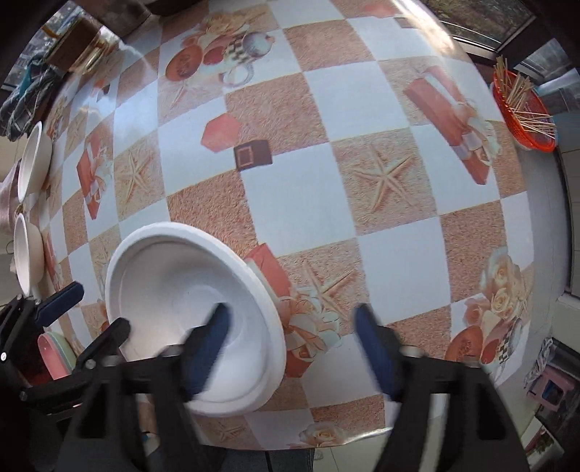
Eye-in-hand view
- ok so the surface at x=401, y=327 and the surface at x=465, y=368, which one is further away from the camera in this shot
- The surface at x=401, y=327
- Quick one: depth of the surface at x=263, y=257 in cm? A rough figure will do. Write numbers in words.
- Fifteen centimetres
- Camera-to-surface at x=450, y=203 range in cm? A rough figure will do. Write numbers in words.
- Thirteen centimetres
- what is distance between the surface at x=401, y=327 and the surface at x=339, y=270
Give it in cm. A rough figure will do. Write numbers in words.
- Six centimetres
- depth from camera for the surface at x=247, y=159
Give it in cm. A rough figure will do. Write numbers in words.
- Fourteen centimetres
- If I drew a straight line from the surface at x=247, y=159 to the surface at x=353, y=370, how long would it be in cm? A rough figure will do. Write numbers in words.
- Seventeen centimetres
